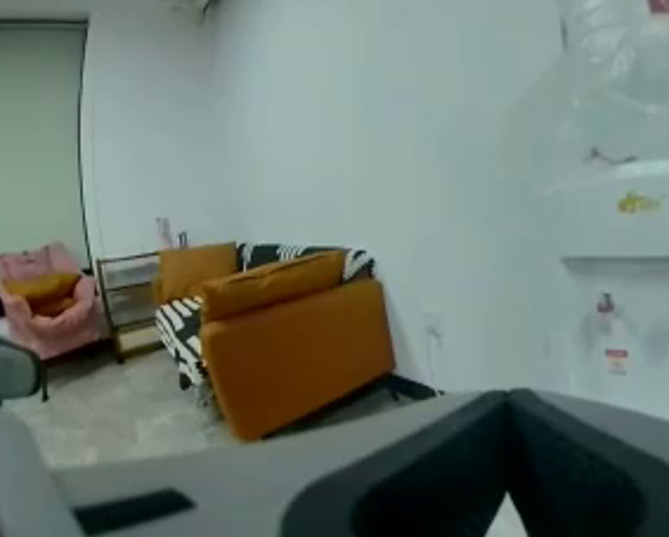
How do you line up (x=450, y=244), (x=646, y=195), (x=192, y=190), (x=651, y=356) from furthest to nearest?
(x=192, y=190) > (x=450, y=244) > (x=651, y=356) > (x=646, y=195)

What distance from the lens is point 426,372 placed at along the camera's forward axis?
139.4 centimetres

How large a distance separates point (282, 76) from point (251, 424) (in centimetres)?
166.9

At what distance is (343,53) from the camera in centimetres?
141.9

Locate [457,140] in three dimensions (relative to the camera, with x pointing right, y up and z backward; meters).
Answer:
(0.355, 0.392, -1.010)

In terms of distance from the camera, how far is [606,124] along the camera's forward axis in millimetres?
368

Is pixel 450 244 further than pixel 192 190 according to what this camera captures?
No

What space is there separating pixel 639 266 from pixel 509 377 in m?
0.814

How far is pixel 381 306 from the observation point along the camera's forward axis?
1.493 metres

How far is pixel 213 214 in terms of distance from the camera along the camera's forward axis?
11.174 ft

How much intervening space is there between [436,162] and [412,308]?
569mm

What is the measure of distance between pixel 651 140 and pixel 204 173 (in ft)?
10.932

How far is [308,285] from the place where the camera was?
4.520 feet

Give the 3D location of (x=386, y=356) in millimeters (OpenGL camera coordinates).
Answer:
(202, -368, -1525)

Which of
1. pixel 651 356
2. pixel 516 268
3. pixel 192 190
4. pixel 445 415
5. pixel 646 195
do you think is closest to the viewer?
pixel 445 415

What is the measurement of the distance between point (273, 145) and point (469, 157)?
140.9 centimetres

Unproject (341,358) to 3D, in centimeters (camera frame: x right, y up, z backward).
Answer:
(1.8, -34.0, -142.3)

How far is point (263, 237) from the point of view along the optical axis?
245.9cm

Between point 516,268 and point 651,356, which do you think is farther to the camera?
point 516,268

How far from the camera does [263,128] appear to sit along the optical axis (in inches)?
86.50

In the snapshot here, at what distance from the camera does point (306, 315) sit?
4.402ft

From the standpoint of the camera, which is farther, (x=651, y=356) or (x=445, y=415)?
(x=651, y=356)

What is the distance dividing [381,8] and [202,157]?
94.08 inches
